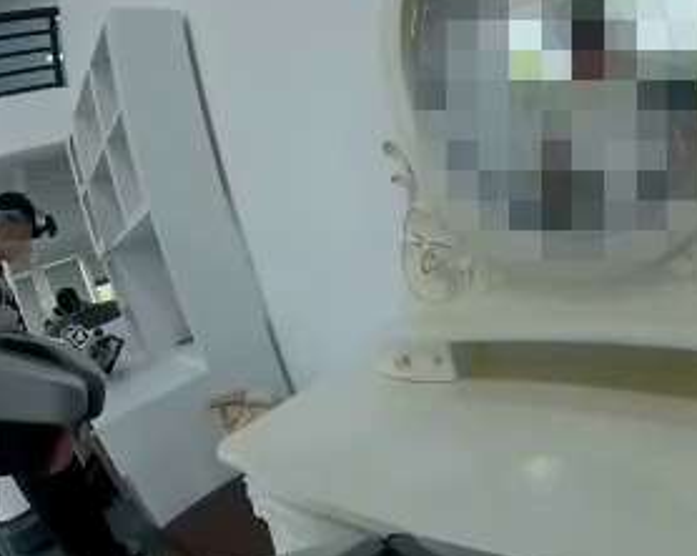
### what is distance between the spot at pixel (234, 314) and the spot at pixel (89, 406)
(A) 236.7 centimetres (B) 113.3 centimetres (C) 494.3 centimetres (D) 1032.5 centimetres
B

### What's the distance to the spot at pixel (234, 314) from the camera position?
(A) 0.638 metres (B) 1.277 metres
B

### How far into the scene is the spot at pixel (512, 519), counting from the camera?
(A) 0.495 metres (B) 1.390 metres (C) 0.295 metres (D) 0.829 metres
C

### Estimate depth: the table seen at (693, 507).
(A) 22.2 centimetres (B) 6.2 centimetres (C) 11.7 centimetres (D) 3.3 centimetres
A

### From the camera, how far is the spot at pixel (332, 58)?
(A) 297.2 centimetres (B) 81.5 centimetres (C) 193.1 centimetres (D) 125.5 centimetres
B

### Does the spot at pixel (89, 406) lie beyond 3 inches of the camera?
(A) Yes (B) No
A

